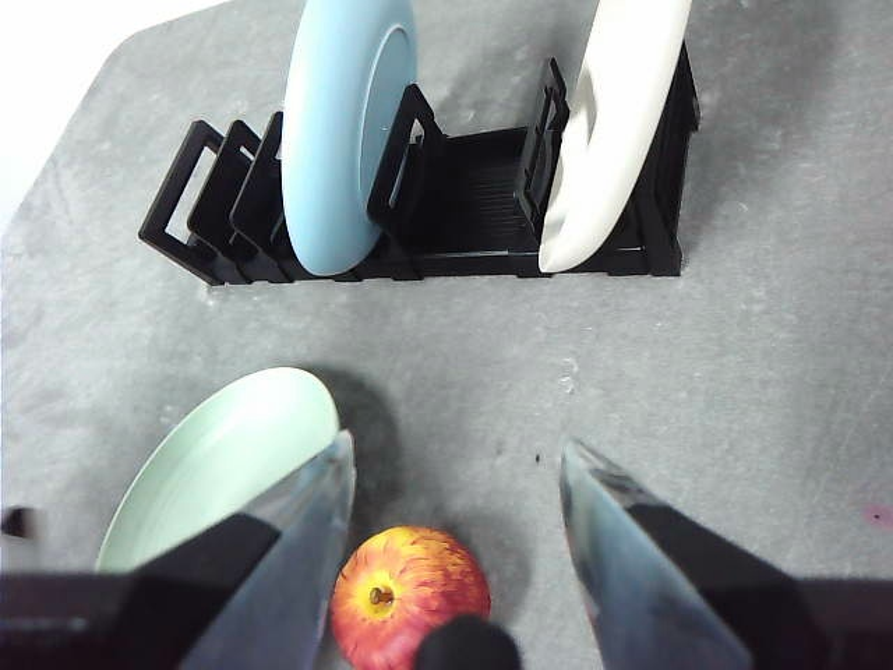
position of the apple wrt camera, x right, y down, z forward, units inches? (-0.8, 4.4, 11.3)
